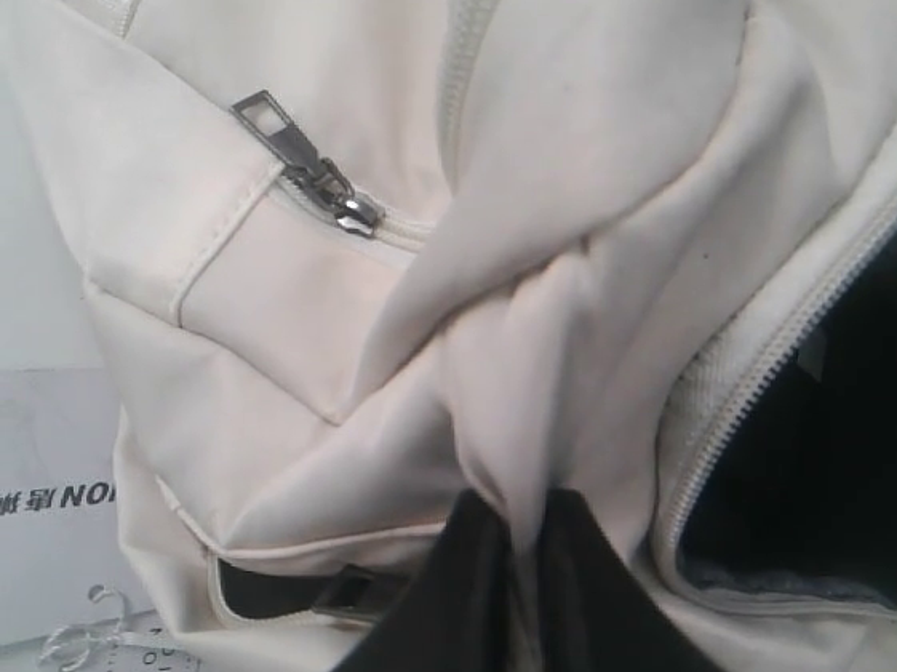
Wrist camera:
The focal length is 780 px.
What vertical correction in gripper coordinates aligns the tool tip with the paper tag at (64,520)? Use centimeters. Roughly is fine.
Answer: 5 centimeters down
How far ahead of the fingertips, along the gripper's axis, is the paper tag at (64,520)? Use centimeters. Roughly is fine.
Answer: 8 centimeters
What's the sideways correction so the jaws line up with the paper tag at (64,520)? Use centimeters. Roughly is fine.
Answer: 12 centimeters left
